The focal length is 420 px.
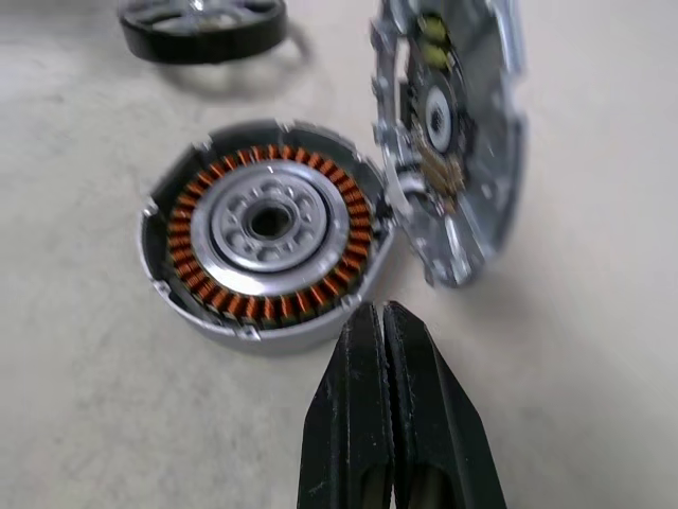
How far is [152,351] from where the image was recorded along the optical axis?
0.128 m

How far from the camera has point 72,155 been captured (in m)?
0.172

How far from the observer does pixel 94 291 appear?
13.8 centimetres

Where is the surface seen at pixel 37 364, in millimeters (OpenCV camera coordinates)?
(-90, 34, 125)

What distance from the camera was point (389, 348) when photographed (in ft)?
0.261

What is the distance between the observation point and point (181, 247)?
13.1 cm

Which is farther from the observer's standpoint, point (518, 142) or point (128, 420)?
point (128, 420)

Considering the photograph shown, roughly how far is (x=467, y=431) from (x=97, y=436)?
0.104m

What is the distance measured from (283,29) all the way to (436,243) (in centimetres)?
14.4

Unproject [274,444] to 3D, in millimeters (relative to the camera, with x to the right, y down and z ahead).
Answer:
(-17, 55, 118)

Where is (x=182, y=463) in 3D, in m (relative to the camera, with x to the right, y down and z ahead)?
(-0.042, 0.058, 0.114)

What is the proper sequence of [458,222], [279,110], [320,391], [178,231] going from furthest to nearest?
[279,110] > [178,231] > [458,222] > [320,391]

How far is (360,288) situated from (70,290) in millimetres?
97

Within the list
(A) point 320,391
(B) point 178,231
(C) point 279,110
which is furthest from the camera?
(C) point 279,110

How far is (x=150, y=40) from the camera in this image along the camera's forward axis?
16.5 centimetres

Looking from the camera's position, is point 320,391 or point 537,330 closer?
point 320,391

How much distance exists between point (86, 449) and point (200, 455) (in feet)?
0.104

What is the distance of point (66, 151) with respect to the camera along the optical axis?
6.79 inches

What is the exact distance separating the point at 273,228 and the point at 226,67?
10.6 cm

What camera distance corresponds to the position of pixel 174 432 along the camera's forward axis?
0.117 metres

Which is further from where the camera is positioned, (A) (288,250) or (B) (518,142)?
(A) (288,250)

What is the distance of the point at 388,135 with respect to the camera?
0.420 ft

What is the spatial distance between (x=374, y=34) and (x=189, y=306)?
0.320 feet
